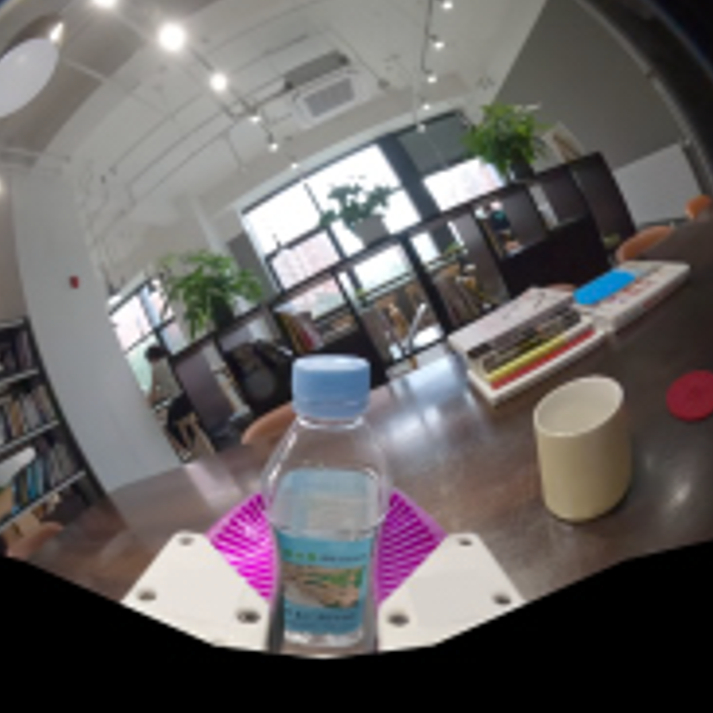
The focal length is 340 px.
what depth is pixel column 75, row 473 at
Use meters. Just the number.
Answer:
1.63
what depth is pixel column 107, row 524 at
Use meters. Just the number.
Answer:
0.69
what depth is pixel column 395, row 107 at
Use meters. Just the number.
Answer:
4.74
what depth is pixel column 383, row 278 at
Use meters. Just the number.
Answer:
5.58
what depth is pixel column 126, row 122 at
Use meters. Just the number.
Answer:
2.45
